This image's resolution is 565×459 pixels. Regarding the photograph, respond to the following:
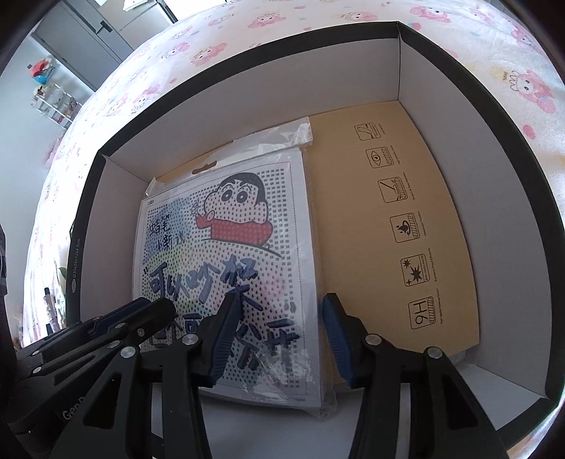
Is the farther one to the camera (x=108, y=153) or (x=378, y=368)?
(x=108, y=153)

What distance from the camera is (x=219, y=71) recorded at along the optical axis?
0.114 meters

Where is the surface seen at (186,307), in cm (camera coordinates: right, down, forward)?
(-6.8, 4.8, 14.4)

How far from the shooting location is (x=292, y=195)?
13.8 cm

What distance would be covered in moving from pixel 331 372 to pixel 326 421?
42 mm

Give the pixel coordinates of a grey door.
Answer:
(88, 38)

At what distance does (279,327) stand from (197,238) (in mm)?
88

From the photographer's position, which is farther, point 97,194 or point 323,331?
point 97,194

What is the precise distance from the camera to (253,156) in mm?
160

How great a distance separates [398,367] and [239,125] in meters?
0.194

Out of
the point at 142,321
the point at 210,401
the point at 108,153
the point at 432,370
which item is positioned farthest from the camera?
the point at 108,153

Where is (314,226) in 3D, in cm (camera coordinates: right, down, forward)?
(2.2, -1.0, 13.6)

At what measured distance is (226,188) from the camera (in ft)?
0.515

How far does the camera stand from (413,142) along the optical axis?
5.25 inches

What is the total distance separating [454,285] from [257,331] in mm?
130

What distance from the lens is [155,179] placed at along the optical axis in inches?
8.12

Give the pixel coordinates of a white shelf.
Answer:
(52, 102)

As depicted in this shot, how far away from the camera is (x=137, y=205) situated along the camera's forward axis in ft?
0.664

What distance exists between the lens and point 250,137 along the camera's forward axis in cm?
17.2
